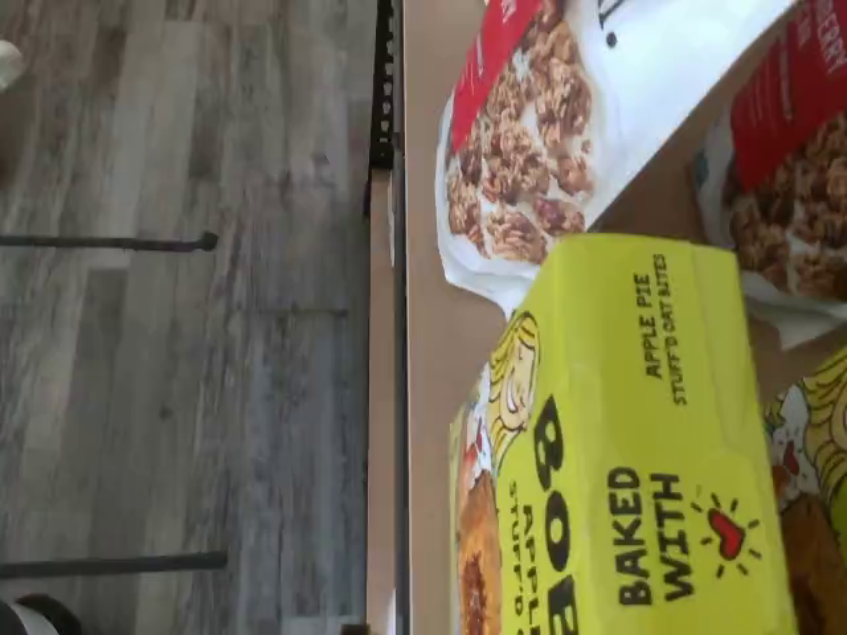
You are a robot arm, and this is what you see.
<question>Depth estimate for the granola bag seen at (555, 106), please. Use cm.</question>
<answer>27.1 centimeters.</answer>
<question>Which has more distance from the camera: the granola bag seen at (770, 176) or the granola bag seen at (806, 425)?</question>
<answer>The granola bag seen at (770, 176).</answer>
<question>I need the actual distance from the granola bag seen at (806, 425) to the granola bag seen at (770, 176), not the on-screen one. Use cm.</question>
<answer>12.0 centimeters.</answer>
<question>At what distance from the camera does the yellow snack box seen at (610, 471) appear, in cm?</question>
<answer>17.7 centimeters.</answer>
